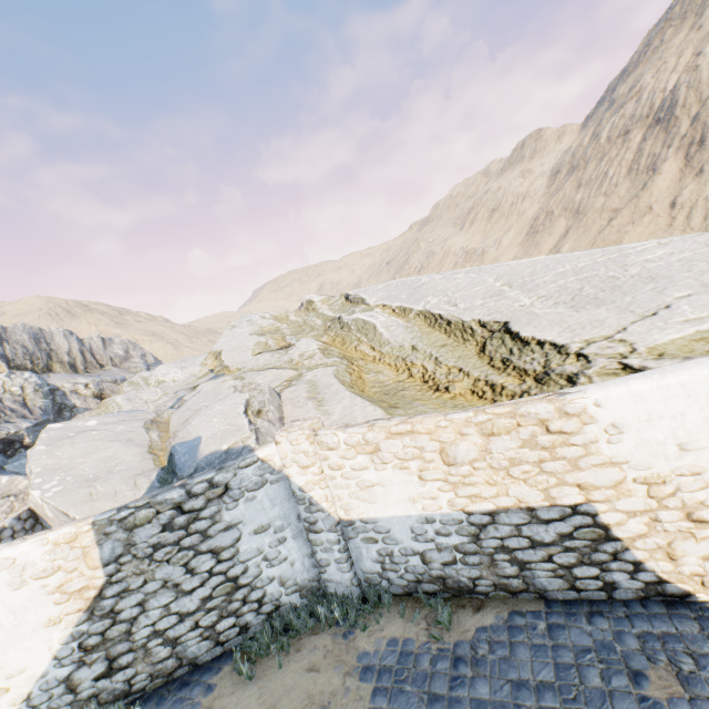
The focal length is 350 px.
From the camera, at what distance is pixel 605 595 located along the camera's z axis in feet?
16.1

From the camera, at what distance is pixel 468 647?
4.85 metres

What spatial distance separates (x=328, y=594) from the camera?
21.0 ft

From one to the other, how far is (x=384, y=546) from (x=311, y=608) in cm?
172

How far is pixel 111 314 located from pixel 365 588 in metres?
80.9

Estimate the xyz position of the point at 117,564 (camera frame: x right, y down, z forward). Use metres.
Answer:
(-3.72, 3.30, 5.57)

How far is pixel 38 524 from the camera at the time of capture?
25.1 feet

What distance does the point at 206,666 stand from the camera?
5836 mm

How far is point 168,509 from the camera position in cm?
577

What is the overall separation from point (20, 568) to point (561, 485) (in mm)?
7873

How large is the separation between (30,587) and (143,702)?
2500 mm

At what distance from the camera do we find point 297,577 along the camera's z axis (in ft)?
20.8

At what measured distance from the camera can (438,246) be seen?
79.2 meters

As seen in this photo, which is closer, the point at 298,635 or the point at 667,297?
the point at 298,635

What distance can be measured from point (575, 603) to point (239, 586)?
5223mm

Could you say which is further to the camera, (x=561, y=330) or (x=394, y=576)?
(x=561, y=330)

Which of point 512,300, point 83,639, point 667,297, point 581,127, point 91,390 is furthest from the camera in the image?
point 581,127

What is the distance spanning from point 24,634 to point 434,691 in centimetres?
594

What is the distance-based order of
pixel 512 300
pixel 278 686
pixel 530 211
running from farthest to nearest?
pixel 530 211 > pixel 512 300 > pixel 278 686

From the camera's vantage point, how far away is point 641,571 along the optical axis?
15.4ft

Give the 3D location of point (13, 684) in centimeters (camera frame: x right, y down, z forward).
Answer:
(-501, 485, 522)

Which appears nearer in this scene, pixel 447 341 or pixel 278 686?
pixel 278 686

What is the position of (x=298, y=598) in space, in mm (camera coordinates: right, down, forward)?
(-1005, 4387, 6367)
